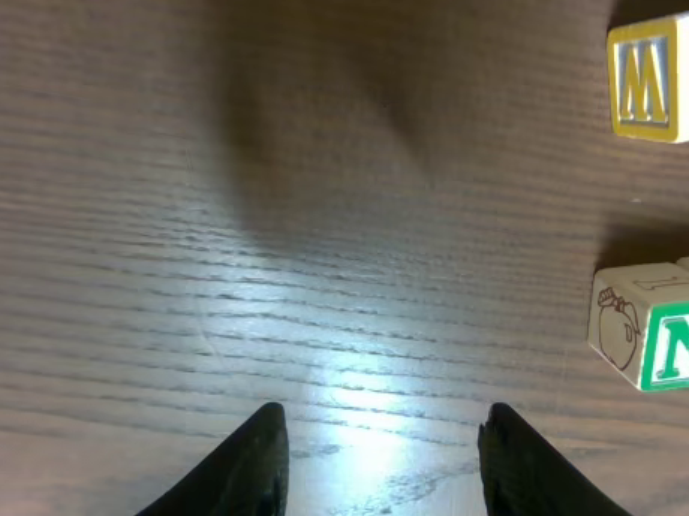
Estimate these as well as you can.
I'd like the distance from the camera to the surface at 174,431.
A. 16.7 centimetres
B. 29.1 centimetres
A
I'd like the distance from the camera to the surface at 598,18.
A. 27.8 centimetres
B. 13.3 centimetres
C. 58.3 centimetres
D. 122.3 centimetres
B
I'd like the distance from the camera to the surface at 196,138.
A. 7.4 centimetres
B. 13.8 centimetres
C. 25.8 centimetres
B
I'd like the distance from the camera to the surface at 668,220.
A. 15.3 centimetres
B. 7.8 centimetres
A
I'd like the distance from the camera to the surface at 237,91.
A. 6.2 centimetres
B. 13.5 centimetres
B
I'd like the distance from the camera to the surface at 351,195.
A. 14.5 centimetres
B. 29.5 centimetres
A
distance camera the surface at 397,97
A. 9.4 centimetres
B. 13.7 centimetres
B
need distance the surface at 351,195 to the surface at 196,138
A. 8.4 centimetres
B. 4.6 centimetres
B
